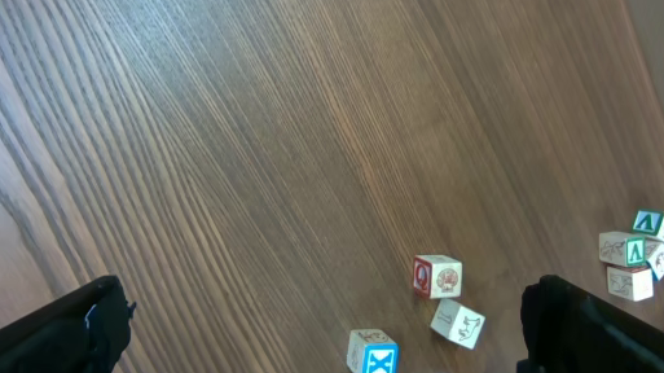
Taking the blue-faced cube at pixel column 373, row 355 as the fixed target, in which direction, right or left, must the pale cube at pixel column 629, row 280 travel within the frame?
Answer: left
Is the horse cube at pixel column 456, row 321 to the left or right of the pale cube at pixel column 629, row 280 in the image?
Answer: left
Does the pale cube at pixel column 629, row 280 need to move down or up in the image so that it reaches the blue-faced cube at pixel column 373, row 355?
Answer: down
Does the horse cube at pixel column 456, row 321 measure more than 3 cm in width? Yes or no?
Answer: yes
